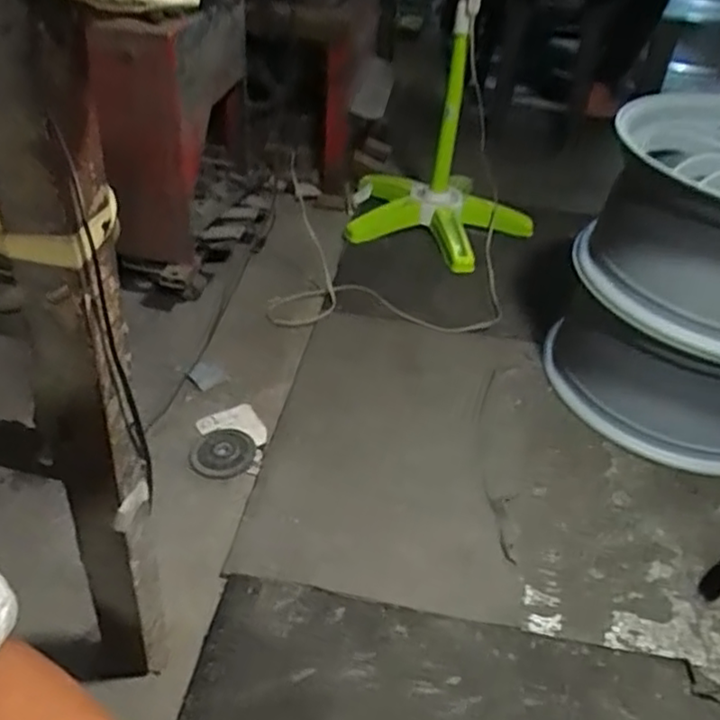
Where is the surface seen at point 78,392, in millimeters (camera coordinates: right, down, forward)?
(-211, 24, 509)

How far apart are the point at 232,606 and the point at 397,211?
1071mm

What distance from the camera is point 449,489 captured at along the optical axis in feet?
3.262

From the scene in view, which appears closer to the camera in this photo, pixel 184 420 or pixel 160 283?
pixel 184 420

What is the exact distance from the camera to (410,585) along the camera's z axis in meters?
0.864

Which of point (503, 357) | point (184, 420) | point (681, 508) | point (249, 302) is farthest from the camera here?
point (249, 302)

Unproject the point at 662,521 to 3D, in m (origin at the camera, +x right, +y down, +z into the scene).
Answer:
(0.433, 0.231, 0.968)

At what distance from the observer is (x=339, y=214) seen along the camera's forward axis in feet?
5.946

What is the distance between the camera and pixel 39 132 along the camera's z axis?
395 mm

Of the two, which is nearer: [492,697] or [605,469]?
[492,697]

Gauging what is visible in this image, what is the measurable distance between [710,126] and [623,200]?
25.4cm

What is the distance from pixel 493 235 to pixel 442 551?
985mm

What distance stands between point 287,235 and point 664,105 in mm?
845

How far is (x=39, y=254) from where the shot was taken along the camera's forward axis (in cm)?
44.5

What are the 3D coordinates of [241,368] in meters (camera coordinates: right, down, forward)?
(-0.216, 0.015, 1.233)

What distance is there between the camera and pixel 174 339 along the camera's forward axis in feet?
4.207

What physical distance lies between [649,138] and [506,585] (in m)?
0.702

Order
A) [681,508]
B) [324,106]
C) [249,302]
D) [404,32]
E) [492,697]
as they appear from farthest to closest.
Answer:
[404,32], [324,106], [249,302], [681,508], [492,697]

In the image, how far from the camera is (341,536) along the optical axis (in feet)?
3.043

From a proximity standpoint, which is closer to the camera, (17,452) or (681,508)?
(17,452)

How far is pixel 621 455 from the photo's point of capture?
42.56 inches

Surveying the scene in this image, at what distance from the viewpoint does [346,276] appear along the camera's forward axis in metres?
1.625

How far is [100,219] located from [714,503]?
3.074 ft
